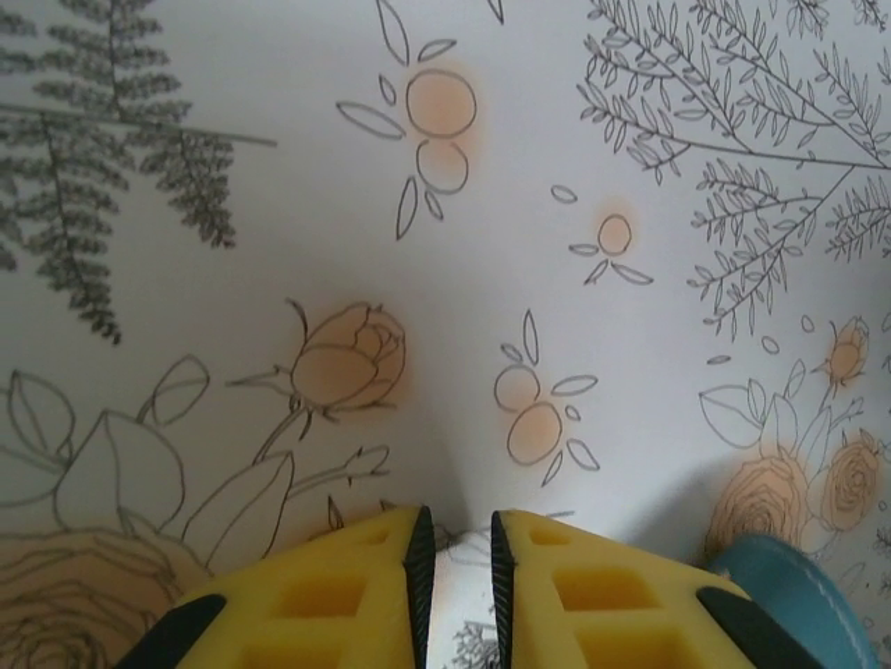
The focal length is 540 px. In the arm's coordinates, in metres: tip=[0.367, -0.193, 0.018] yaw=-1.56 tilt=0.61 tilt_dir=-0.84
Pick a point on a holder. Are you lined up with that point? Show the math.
Holder: pixel (801, 601)
Where the gripper would land if lowered straight down: (450, 525)
Error right in the picture ≈ 0.066 m
Error up in the picture ≈ -0.022 m
Picture right, in the arm's axes = (cos(yaw), sin(yaw)) = (cos(-1.56), sin(-1.56)) = (0.011, -1.000)
Picture up, in the arm's axes = (-sin(yaw), cos(yaw)) = (1.000, 0.011)
Move = error right × picture right + error up × picture up = 0.066 × (0.011, -1.000) + (-0.022) × (1.000, 0.011) = (-0.021, -0.066) m
New position = tip + move = (0.367, -0.193) + (-0.021, -0.066) = (0.346, -0.259) m
Length of the move = √((-0.021)² + (-0.066)²) = 0.069 m
Lined up (within 0.02 m)? 0.069 ≥ 0.02, so no
